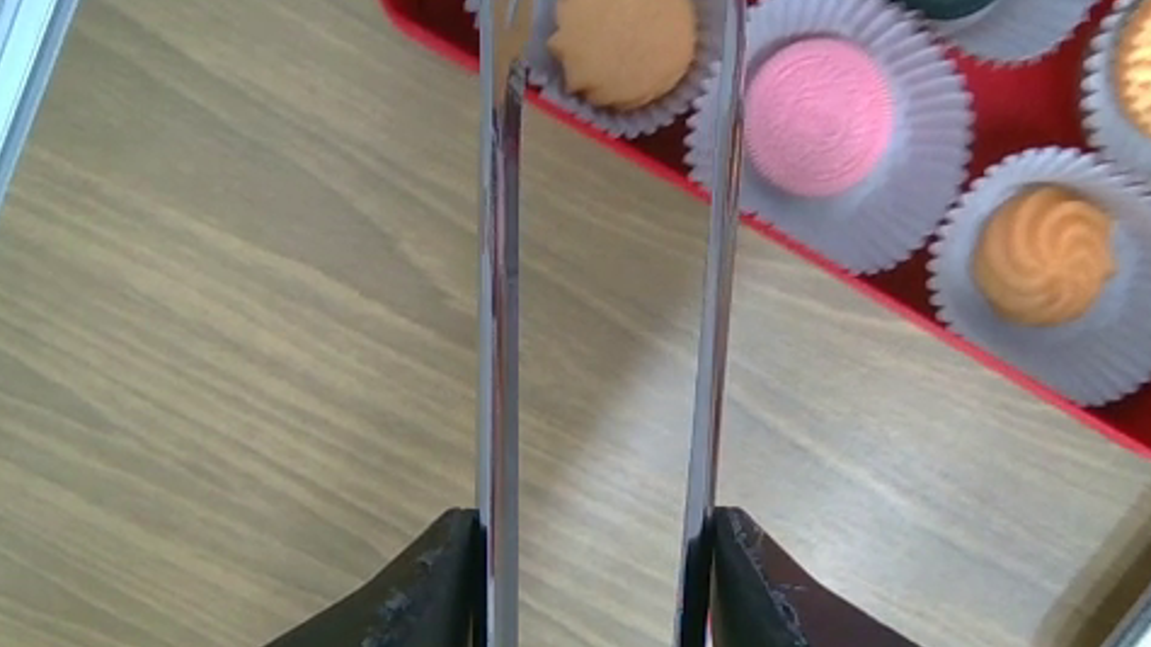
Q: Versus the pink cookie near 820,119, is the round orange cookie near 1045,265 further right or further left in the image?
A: right
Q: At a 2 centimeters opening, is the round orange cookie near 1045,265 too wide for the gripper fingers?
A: yes
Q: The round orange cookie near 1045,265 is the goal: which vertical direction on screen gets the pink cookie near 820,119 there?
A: down
